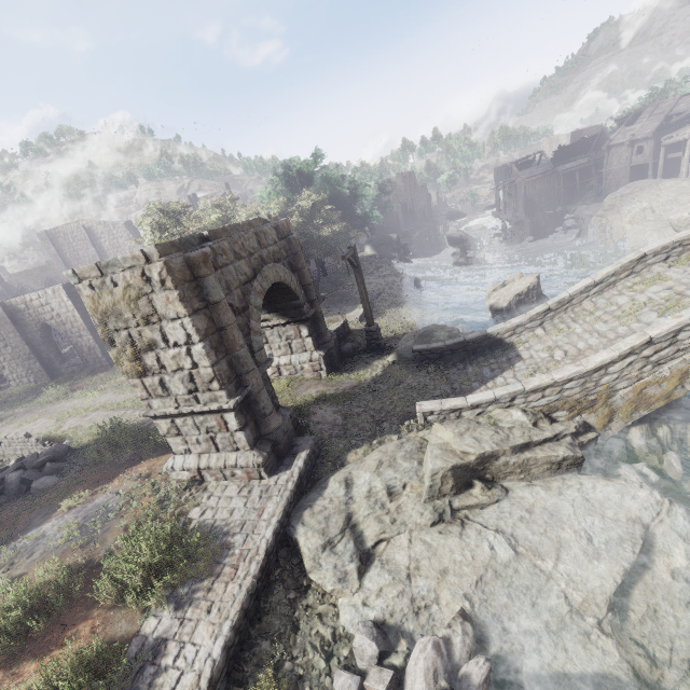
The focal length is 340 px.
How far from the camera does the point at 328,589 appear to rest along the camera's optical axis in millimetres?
6539

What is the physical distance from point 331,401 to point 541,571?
7535 millimetres

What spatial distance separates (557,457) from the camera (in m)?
7.83

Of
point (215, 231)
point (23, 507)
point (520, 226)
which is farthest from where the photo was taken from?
point (520, 226)

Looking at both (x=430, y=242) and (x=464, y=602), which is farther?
(x=430, y=242)

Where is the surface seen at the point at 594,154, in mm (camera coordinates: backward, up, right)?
(-55719, 30732, 40309)

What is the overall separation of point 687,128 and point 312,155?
37.0 metres

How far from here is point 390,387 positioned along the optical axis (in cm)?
1233

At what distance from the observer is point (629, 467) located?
817cm

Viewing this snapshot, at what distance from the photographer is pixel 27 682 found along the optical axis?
18.4 ft

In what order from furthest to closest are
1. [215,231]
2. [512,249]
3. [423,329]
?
[512,249]
[423,329]
[215,231]

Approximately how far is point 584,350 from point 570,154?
234 feet

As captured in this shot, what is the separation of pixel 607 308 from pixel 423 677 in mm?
10479

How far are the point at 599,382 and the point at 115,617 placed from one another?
11502mm

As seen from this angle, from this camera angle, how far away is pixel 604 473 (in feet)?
28.1

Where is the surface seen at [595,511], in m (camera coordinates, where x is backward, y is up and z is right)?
(-7.10, -3.43, 5.16)

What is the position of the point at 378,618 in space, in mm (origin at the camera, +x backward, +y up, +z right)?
(-6078, -4815, 598)

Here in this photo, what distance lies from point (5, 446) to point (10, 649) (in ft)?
39.6

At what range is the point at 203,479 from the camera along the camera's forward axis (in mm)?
9430

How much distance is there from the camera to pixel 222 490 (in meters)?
8.94

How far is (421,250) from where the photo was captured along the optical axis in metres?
55.6

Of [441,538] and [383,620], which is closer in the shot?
[383,620]

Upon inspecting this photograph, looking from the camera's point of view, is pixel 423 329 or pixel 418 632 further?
pixel 423 329
